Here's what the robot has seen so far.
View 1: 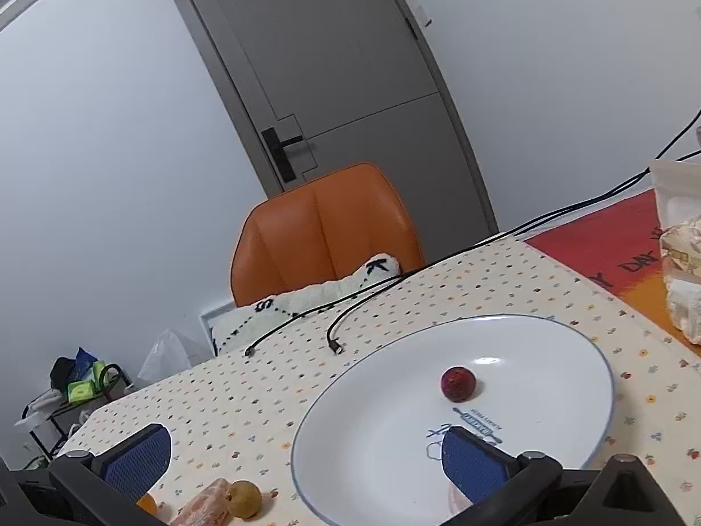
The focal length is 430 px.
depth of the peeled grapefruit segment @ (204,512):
0.28 metres
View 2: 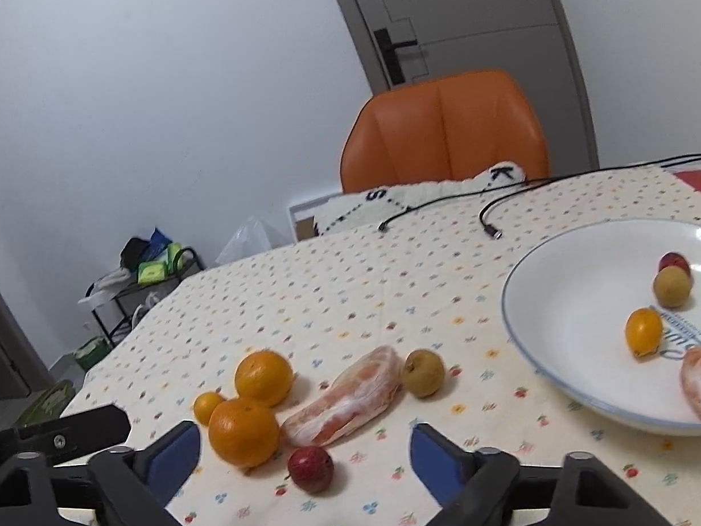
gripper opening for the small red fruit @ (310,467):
0.02 metres
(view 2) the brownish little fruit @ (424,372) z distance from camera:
0.23 metres
